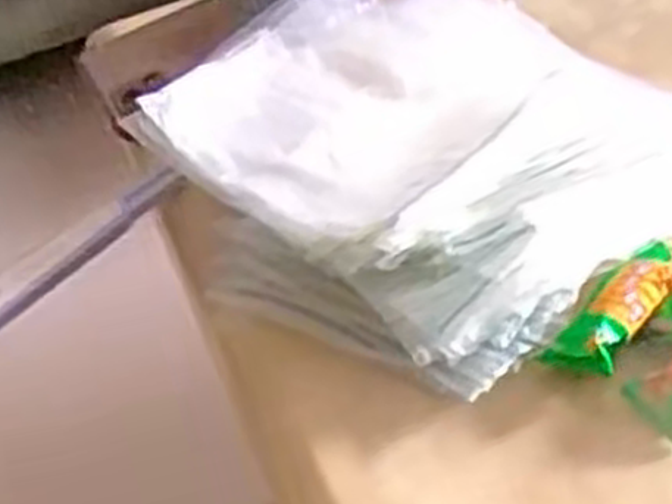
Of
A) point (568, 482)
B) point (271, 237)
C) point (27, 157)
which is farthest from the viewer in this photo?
point (27, 157)

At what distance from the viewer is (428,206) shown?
460mm

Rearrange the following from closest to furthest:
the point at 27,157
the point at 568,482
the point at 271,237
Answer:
the point at 568,482 < the point at 271,237 < the point at 27,157

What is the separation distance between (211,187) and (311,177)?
45 millimetres

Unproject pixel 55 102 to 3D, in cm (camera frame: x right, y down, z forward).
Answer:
(-32.3, -17.2, 133.2)

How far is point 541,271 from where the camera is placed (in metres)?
0.463

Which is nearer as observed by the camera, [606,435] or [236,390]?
[606,435]

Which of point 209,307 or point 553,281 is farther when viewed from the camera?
point 209,307

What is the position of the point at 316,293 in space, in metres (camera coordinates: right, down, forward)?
(-0.008, 0.018, 0.497)

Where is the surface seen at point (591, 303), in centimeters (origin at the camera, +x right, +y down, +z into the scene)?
(10.9, 2.2, 47.4)

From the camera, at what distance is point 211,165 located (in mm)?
508

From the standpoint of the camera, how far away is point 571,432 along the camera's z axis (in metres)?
0.455

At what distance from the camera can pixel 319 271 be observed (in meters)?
0.494

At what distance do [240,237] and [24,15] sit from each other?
2.651ft

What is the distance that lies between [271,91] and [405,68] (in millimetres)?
66

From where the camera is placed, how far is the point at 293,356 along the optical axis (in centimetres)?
50.0

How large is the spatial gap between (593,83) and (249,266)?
178mm

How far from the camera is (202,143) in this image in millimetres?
511

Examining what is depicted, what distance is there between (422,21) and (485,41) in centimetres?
4.3

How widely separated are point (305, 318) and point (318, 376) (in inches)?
1.05

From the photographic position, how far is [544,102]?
0.503m

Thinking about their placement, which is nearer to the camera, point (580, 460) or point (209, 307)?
point (580, 460)

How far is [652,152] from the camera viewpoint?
48.1cm
